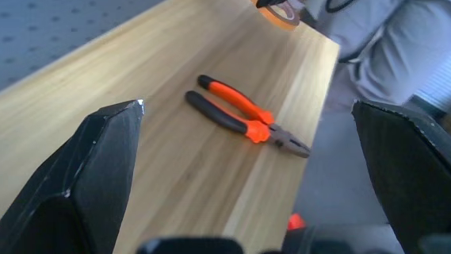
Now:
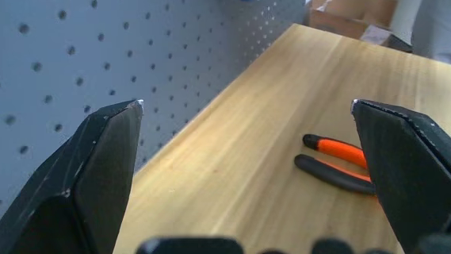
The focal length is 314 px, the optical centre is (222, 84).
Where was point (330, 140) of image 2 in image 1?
[221, 83]
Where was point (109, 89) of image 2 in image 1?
out of view
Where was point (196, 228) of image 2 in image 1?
hidden
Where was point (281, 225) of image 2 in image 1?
[160, 147]
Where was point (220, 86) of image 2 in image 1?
[131, 12]
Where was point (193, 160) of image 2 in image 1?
[88, 78]
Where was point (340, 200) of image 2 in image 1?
[216, 134]
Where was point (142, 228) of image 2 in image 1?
[21, 132]
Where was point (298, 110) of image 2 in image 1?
[200, 53]
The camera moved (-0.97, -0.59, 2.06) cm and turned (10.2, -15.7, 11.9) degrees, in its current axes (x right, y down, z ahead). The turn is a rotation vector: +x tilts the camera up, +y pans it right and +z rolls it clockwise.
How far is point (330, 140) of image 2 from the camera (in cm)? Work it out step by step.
In image 1: (221, 83)
Lens distortion: small
With the camera's turn undone = (221, 83) rotated by (-10.2, 15.7, -11.9) degrees = (315, 131)
Disparity in x = 315 - 330 = -15 px
Pixels from centre = 315 - 222 = 93 px
Depth = (focal length * move right - pixels from centre * move ahead) / disparity = (314 * (-0.97) - 93 * 2.06) / (-15) = (-304.58 - 191.58) / (-15) = -496.16 / (-15) = 33.1 cm
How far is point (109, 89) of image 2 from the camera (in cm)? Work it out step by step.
In image 1: out of view, so can't triangulate
Depth: about 24.3 cm
